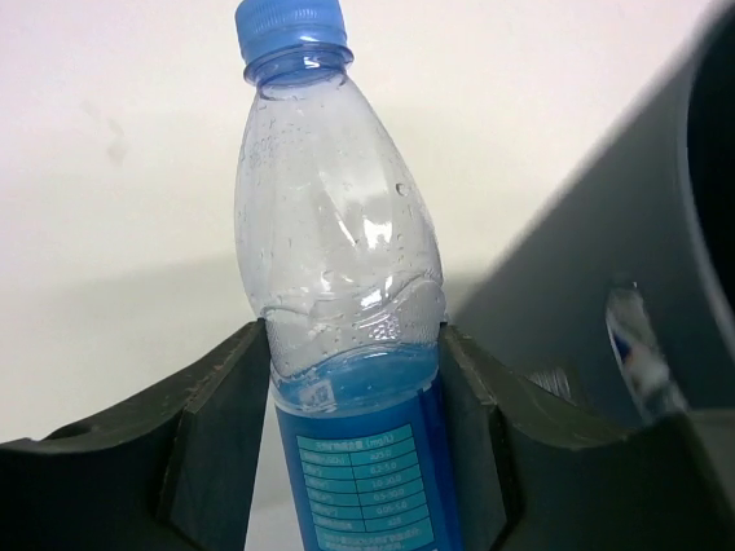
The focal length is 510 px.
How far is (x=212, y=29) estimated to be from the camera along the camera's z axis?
0.405 metres

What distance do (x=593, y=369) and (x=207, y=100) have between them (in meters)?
0.337

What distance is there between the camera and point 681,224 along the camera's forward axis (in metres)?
0.115

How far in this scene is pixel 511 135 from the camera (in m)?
0.413

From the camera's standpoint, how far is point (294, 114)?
13.1cm

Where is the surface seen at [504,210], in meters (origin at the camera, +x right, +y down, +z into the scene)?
(0.105, -0.050, 0.388)

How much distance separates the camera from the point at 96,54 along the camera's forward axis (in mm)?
382

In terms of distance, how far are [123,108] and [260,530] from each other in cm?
30.4

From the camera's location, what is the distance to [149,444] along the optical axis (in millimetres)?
71

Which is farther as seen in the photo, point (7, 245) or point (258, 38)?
point (7, 245)

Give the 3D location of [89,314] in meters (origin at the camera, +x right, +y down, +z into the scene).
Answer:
(-0.174, 0.025, 0.319)

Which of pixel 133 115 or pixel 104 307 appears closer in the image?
pixel 104 307

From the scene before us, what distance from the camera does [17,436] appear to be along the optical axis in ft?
0.954

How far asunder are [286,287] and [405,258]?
32 mm

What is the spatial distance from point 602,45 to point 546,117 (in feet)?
0.367

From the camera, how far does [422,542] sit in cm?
12.1

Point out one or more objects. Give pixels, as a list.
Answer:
- upright blue-capped clear bottle (347, 335)
